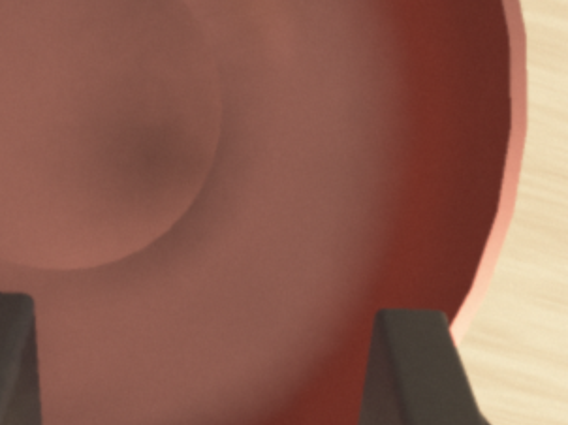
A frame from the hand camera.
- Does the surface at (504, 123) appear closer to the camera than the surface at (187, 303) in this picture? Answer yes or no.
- Yes.
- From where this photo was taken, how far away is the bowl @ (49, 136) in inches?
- Around 8.7 inches.
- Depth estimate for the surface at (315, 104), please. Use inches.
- Around 8.6 inches.
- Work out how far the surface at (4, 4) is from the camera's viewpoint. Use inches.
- Around 8.4 inches.
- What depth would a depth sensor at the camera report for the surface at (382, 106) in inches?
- Around 8.3 inches.
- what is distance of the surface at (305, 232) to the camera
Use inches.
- Around 8.7 inches.
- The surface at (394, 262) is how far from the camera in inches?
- Around 8.2 inches.
